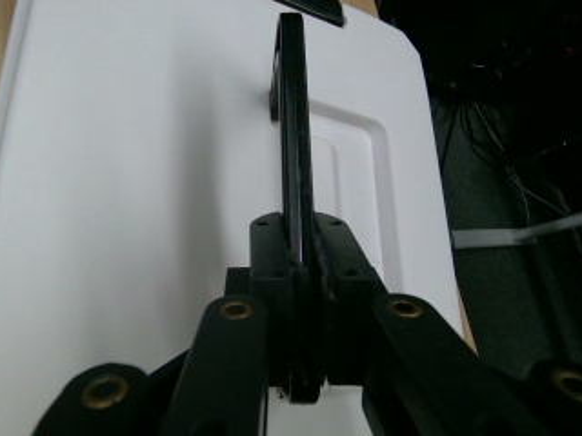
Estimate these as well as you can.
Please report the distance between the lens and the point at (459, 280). About 1.43 meters.
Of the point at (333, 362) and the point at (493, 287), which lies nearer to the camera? The point at (333, 362).
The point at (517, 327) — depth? About 1.52 meters.
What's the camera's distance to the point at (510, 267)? About 1.60 meters.
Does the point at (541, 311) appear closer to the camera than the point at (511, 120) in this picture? Yep.
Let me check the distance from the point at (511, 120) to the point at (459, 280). About 0.92 meters.
